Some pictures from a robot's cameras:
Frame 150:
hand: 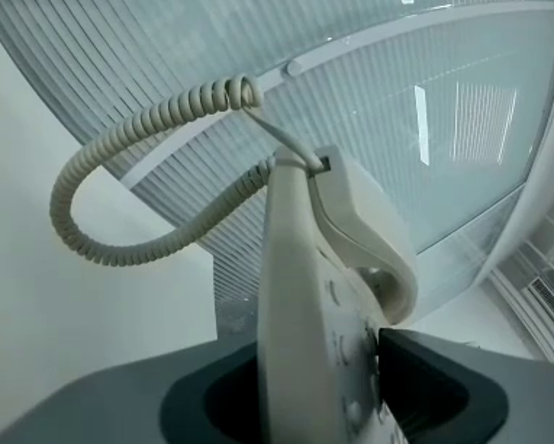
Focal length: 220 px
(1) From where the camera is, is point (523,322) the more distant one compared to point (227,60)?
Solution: yes
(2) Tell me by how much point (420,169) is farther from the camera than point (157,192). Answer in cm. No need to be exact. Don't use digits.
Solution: ten centimetres
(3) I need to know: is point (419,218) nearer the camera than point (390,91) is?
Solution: no
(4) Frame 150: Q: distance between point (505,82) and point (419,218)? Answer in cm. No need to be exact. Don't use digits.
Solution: sixty-six centimetres
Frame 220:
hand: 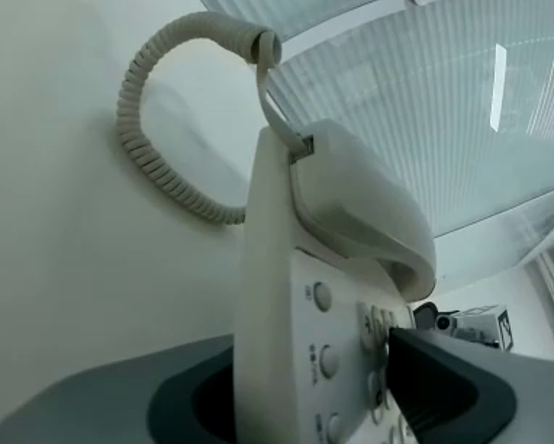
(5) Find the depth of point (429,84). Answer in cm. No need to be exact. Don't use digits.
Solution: thirty-eight centimetres
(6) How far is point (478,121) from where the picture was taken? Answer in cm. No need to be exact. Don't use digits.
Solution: forty-three centimetres
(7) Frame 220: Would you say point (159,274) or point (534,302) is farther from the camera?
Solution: point (534,302)
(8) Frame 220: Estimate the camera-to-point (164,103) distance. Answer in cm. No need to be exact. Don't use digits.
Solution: nineteen centimetres
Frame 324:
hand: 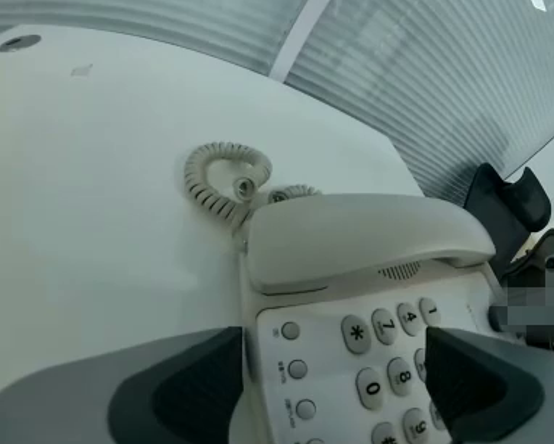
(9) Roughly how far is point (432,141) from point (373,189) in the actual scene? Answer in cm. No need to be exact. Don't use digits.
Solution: forty-six centimetres
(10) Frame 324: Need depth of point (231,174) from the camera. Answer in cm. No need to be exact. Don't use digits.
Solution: twenty-two centimetres
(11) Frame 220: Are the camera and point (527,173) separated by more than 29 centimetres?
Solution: yes
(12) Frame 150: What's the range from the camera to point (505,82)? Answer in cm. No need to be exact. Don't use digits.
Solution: forty-two centimetres
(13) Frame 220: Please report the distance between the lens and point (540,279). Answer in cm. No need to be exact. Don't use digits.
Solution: one hundred seventy-four centimetres
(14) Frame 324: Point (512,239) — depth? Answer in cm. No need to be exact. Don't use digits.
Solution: fifty-five centimetres
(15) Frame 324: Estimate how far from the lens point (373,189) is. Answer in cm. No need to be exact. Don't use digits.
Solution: thirty centimetres
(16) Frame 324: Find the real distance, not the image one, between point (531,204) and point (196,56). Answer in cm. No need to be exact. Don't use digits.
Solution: one hundred twelve centimetres
